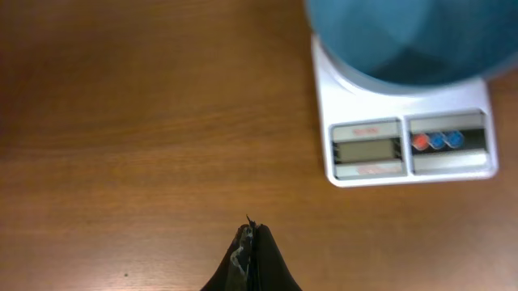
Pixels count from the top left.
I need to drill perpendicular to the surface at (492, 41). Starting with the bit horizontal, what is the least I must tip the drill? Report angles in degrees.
11°

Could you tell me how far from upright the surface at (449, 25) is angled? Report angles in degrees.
78°

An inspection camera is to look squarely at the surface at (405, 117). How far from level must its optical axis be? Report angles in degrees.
84°

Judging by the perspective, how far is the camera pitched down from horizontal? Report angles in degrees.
76°

